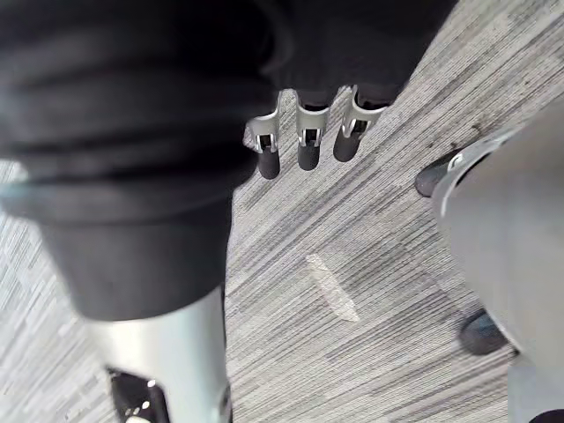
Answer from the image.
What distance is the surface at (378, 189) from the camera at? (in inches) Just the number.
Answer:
21.6
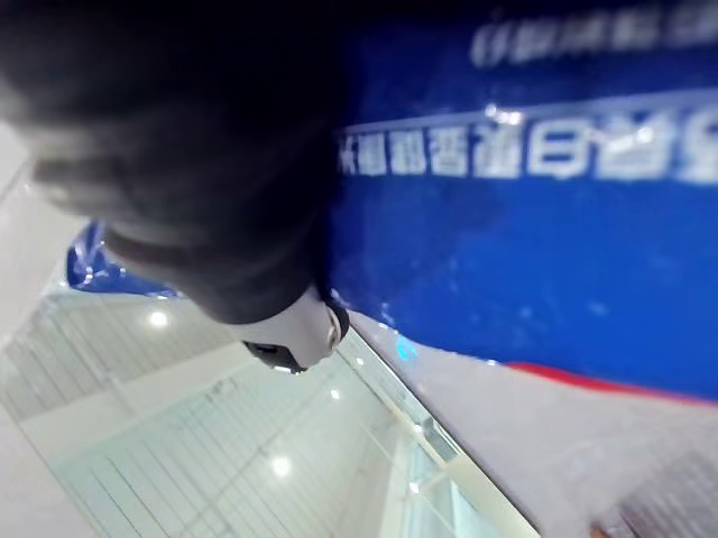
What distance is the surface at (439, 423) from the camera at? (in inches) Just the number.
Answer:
19.4
